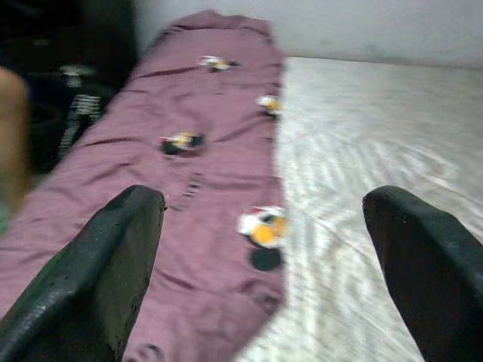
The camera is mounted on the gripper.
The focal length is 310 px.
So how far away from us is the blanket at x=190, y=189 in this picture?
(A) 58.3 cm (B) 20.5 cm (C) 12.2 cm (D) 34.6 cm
(A) 58.3 cm
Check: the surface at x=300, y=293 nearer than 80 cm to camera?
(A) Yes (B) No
(A) Yes
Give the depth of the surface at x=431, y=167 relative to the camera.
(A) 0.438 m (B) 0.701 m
(B) 0.701 m
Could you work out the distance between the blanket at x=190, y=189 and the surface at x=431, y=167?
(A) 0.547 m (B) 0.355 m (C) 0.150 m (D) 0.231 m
(A) 0.547 m
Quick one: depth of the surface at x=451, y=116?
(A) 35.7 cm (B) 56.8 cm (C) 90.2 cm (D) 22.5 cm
(C) 90.2 cm
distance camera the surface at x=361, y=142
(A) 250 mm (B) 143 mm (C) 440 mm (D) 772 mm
(D) 772 mm
